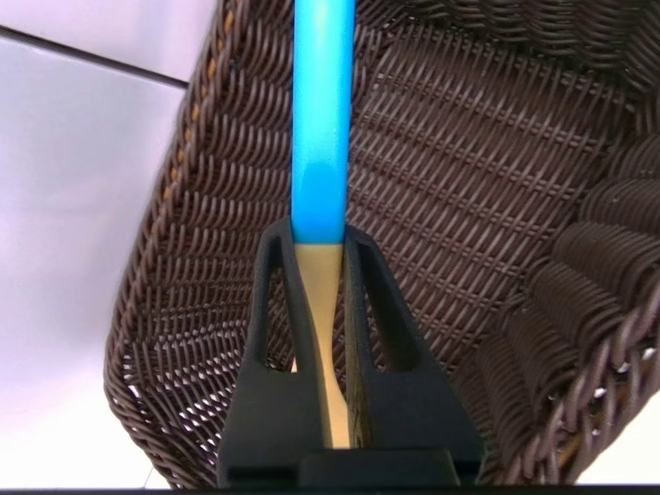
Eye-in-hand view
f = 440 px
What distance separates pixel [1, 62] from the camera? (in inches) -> 6 in, roughly.
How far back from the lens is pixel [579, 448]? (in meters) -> 0.14 m from the camera.
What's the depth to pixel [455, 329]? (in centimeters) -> The depth is 24 cm.
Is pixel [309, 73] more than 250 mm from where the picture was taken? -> No
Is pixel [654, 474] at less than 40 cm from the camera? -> Yes
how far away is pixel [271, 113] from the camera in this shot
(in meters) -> I'd say 0.23 m.
